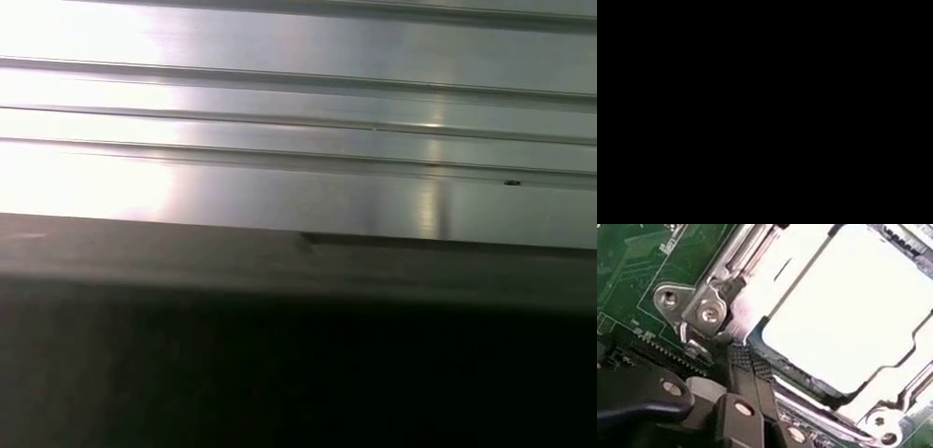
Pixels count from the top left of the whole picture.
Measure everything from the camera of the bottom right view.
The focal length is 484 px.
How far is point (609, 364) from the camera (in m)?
0.146
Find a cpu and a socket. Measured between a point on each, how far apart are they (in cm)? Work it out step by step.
Cpu: pixel (847, 303), depth ≈ 14.0 cm
Socket: pixel (715, 289), depth ≈ 14.2 cm
Offset across the image ≈ 3.9 cm
Depth offset = 14.2 - 14.0 = 0.2 cm
Total distance = √(offset across the image² + depth offset²) = √(3.9² + 0.2²) = 3.9 cm
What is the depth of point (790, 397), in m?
0.165
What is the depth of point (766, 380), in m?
0.142
